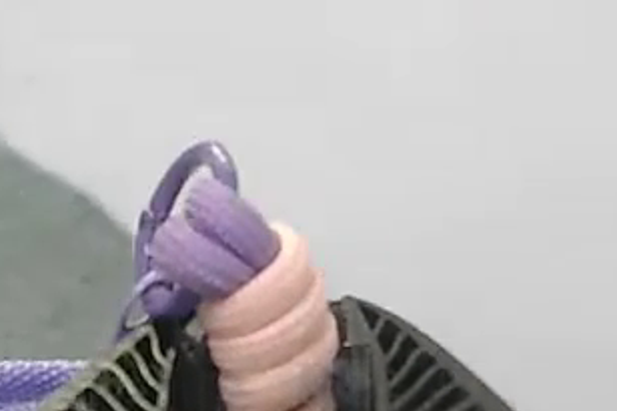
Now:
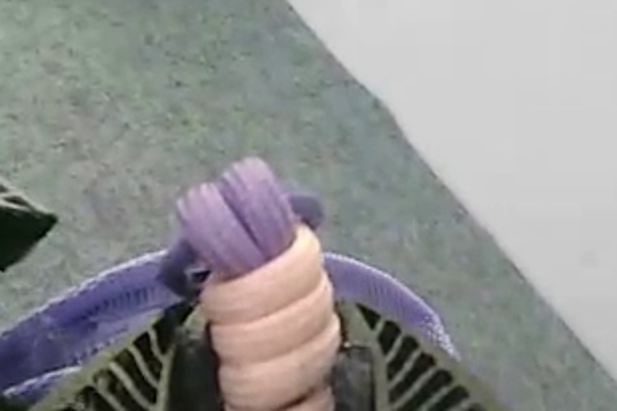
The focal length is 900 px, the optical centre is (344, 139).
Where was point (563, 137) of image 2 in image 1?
[268, 183]
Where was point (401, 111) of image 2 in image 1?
[108, 199]
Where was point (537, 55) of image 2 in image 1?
[224, 109]
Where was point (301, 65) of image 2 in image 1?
out of view
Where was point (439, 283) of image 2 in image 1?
hidden
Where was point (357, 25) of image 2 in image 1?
[41, 122]
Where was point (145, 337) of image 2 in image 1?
on the gripper
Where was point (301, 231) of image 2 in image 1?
on the gripper
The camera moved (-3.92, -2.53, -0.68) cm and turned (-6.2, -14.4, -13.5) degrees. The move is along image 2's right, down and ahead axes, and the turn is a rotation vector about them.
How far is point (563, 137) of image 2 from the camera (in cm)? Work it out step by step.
In image 1: (268, 183)
Lens distortion: small
With the camera's turn undone = (268, 183) rotated by (6.2, 14.4, 13.5) degrees = (497, 94)
Shift in x = 497 - 563 = -66 px
Pixels from centre = 497 - 344 = 153 px
Depth = (focal length · move right - pixels from centre · move ahead) / shift = (900 · (-3.92) - 153 · (-0.68)) / (-66) = (-3528 - (-104.04)) / (-66) = -3423.96 / (-66) = 51.9 cm
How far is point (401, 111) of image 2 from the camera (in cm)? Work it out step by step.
In image 1: (108, 199)
Lens distortion: small
With the camera's turn undone = (108, 199) rotated by (6.2, 14.4, 13.5) degrees = (342, 73)
Shift in x = 342 - 401 = -59 px
Pixels from centre = 342 - 344 = -2 px
Depth = (focal length · move right - pixels from centre · move ahead) / shift = (900 · (-3.92) - (-2) · (-0.68)) / (-59) = (-3528 - 1.36) / (-59) = -3529.36 / (-59) = 59.8 cm
